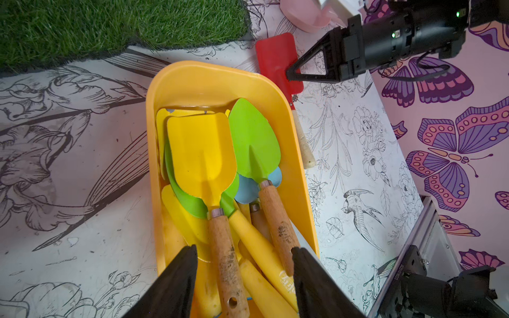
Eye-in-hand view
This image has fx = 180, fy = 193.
To center the yellow box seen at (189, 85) on the gripper's axis, what sideways and vertical motion is required, in inches?
Answer: 2.4 inches to the left and 2.5 inches up, then it's aligned.
What is the separation between the fingertips and the green blade seen at (257, 149), in inches?
Answer: Looks like 5.8 inches.
How far does the TCP still need to travel forward to reach the level of the yellow box, in inches?
Answer: 5.5 inches along the approach axis.
